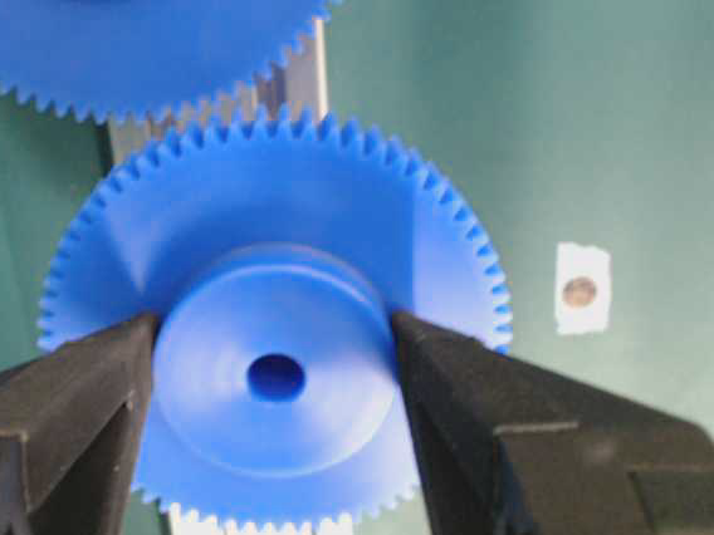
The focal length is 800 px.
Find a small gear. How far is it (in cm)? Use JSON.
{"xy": [274, 239], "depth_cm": 16.4}
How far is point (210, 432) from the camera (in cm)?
16.8
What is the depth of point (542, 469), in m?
0.09
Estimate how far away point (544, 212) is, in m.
0.26
